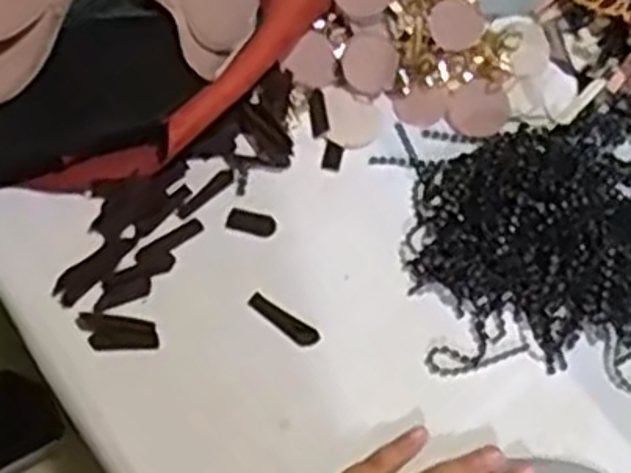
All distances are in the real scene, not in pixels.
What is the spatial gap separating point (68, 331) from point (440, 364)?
0.648 ft

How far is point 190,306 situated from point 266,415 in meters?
0.073

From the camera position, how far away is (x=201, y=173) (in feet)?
1.818

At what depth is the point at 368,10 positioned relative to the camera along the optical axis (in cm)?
59.2

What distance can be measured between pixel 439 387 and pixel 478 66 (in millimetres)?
197

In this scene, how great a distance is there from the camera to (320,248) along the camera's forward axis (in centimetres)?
53.7

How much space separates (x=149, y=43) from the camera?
22.83 inches

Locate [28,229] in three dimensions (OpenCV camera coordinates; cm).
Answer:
(-15.9, -0.4, 53.5)

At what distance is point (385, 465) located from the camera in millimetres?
475

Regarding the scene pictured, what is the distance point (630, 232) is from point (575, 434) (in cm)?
11.2

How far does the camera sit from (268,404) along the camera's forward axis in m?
0.494

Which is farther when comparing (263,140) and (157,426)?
(263,140)

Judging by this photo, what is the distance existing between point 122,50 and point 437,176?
7.89 inches

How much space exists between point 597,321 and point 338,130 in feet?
0.598

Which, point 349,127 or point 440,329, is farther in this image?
point 349,127

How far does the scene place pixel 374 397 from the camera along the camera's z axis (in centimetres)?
49.9

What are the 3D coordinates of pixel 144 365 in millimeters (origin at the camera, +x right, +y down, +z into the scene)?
(-89, 68, 503)

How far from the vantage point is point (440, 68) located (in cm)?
57.9

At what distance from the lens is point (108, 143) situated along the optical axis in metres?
0.552

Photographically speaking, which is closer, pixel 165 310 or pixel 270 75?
pixel 165 310

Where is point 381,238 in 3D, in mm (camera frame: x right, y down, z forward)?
(37, 1, 540)
